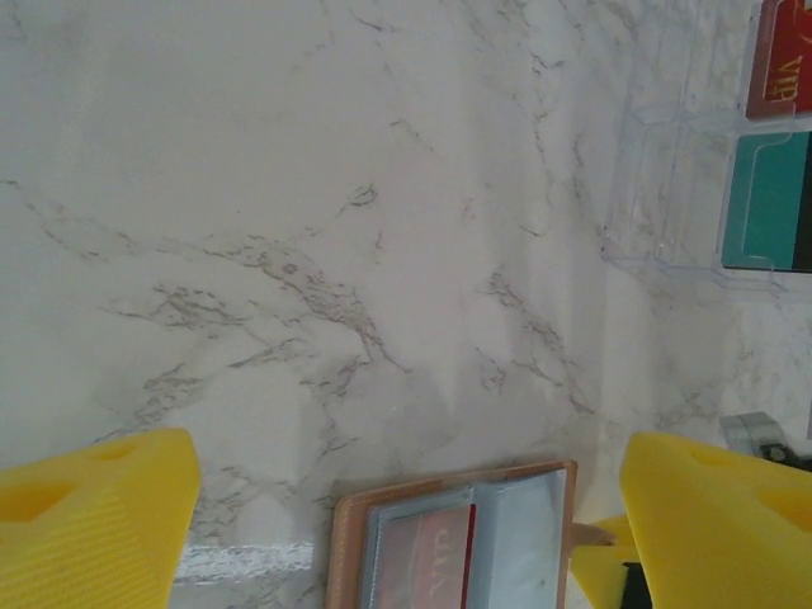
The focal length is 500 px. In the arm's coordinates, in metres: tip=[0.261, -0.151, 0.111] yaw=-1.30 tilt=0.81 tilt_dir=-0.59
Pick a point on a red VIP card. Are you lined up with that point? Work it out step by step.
Red VIP card: at (424, 552)
Going straight down, the gripper lands at: (231, 377)
Error right in the image ≈ 0.078 m
Error up in the image ≈ -0.082 m
Image right, in the arm's axes = (cos(yaw), sin(yaw)) = (cos(-1.30), sin(-1.30)) = (0.267, -0.964)
Image up, in the arm's axes = (-sin(yaw), cos(yaw)) = (0.964, 0.267)
Move = error right × image right + error up × image up = 0.078 × (0.267, -0.964) + (-0.082) × (0.964, 0.267) = (-0.058, -0.097) m
Goal = tip + move = (0.261, -0.151) + (-0.058, -0.097) = (0.203, -0.248) m
Length of the move = √((-0.058)² + (-0.097)²) = 0.113 m
Lined up (within 0.02 m)? 0.113 ≥ 0.02, so no
